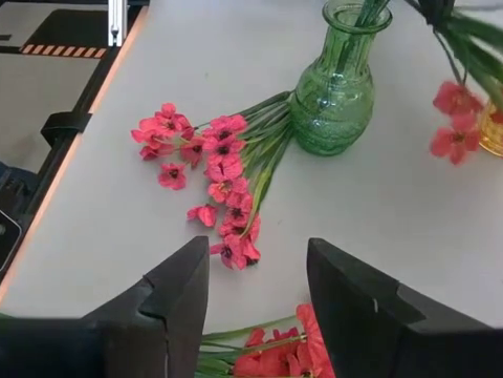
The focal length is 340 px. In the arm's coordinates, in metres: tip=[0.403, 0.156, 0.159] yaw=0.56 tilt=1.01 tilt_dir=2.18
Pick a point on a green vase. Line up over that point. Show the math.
Green vase: at (337, 89)
Going straight down, the gripper lands at: (262, 345)
Offset right in the picture ≈ 0.074 m
Offset up in the picture ≈ 0.185 m
Picture right, in the arm's axes = (cos(yaw), sin(yaw)) = (cos(0.56), sin(0.56)) = (0.847, 0.531)
Picture up, in the arm's axes = (-sin(yaw), cos(yaw)) = (-0.531, 0.847)
Move = offset right * picture right + offset up * picture up = 0.074 * (0.847, 0.531) + 0.185 * (-0.531, 0.847) = (-0.036, 0.196) m
Target = tip + move = (0.403, 0.156) + (-0.036, 0.196) = (0.367, 0.352) m
Length of the move = sqrt((-0.036)^2 + 0.196^2) = 0.199 m
Lined up before the move (within 0.02 m)? 0.199 >= 0.02, so no
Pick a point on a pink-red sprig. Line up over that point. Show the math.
Pink-red sprig: at (218, 180)
Going straight down, the gripper lands at: (262, 345)
Offset right in the picture ≈ -0.030 m
Offset up in the picture ≈ 0.131 m
Picture right, in the arm's axes = (cos(yaw), sin(yaw)) = (cos(0.56), sin(0.56)) = (0.847, 0.531)
Picture up, in the arm's axes = (-sin(yaw), cos(yaw)) = (-0.531, 0.847)
Move = offset right * picture right + offset up * picture up = -0.030 * (0.847, 0.531) + 0.131 * (-0.531, 0.847) = (-0.095, 0.095) m
Target = tip + move = (0.403, 0.156) + (-0.095, 0.095) = (0.308, 0.251) m
Length of the move = sqrt((-0.095)^2 + 0.095^2) = 0.134 m
Lined up before the move (within 0.02 m)? 0.134 >= 0.02, so no
